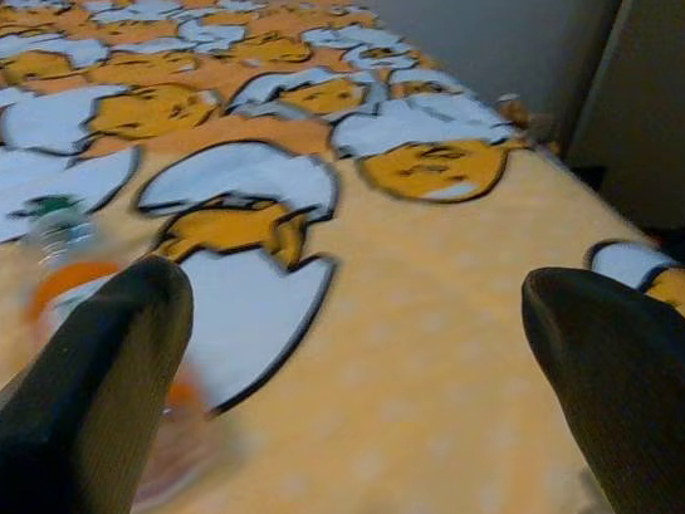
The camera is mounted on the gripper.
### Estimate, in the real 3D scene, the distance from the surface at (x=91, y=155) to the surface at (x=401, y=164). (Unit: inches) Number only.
9.9

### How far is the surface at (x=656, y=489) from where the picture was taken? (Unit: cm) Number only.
7.1

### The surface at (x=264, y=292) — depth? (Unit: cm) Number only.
26.6

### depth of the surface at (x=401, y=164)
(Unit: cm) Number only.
40.7

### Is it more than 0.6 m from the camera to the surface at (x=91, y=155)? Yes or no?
no

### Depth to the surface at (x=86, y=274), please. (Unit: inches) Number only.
8.5

